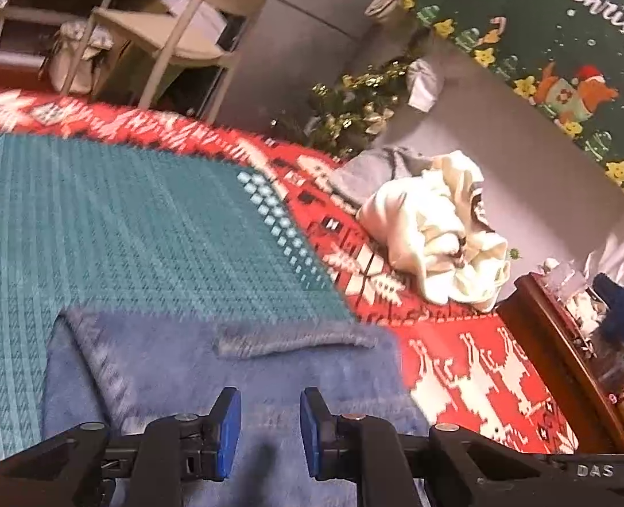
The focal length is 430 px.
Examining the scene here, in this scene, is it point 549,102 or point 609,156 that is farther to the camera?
point 549,102

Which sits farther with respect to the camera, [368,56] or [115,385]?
[368,56]

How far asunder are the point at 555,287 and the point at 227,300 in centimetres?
86.5

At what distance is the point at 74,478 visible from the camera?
5.9 cm

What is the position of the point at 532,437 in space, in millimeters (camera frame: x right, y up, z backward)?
(257, -201, -410)

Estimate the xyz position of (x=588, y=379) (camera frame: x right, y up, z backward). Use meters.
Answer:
(0.603, -0.248, -0.754)

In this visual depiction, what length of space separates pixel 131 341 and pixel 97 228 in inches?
4.82

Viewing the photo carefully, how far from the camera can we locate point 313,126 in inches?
68.52

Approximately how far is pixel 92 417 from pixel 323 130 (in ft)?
5.244

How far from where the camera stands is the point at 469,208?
53.9 centimetres

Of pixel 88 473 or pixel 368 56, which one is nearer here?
pixel 88 473

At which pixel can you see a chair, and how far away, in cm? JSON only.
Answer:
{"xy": [190, 14], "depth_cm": 85.3}

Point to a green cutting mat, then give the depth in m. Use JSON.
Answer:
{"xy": [138, 232], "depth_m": 0.309}

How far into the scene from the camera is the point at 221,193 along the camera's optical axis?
41.5 centimetres

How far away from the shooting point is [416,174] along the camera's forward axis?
1.868 ft

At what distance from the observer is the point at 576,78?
0.981 meters

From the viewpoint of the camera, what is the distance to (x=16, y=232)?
0.784 feet

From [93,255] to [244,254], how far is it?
13.2 cm

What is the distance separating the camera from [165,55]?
0.893 m
